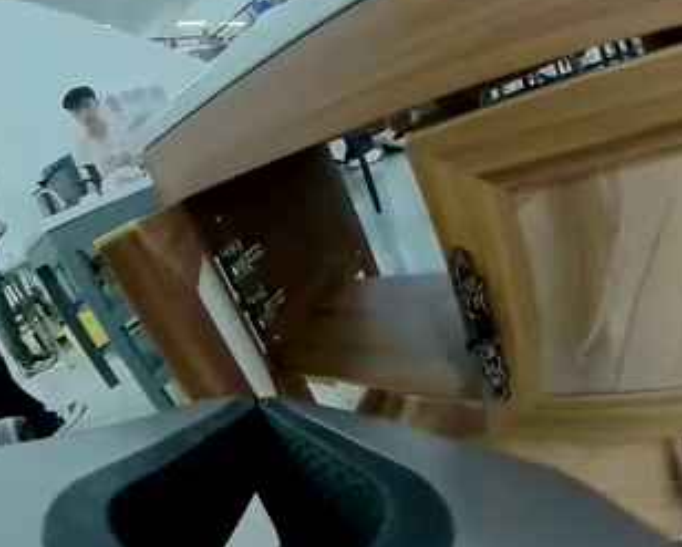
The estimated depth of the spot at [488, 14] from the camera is 5.6 in.
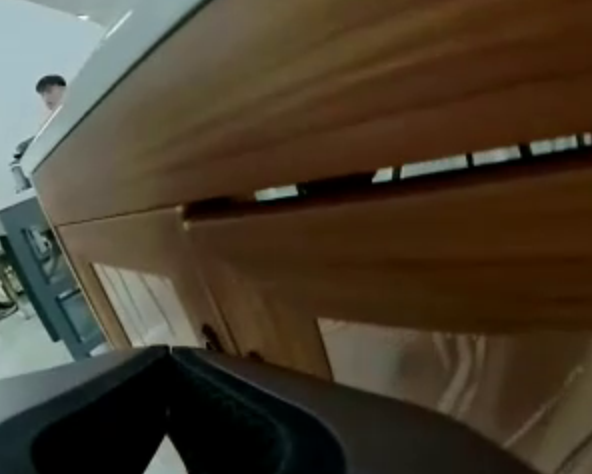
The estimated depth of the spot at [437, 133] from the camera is 3.0 in.
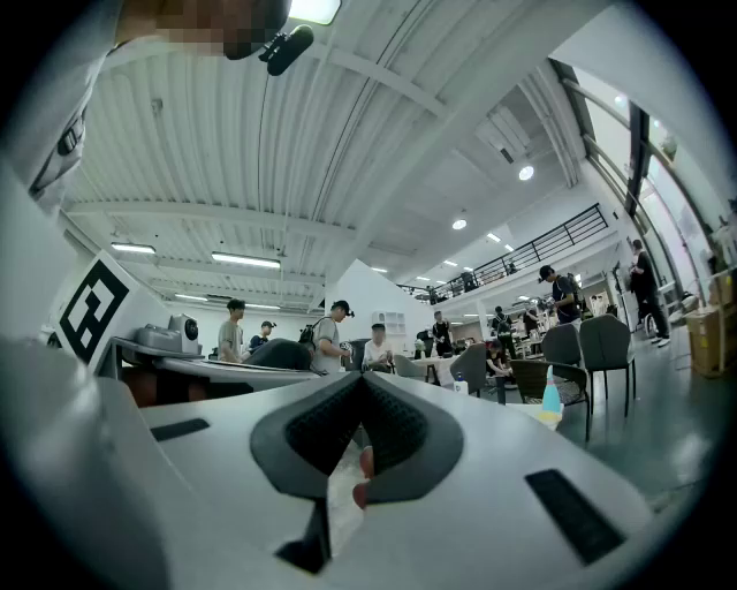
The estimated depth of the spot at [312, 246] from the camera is 115.7 in.
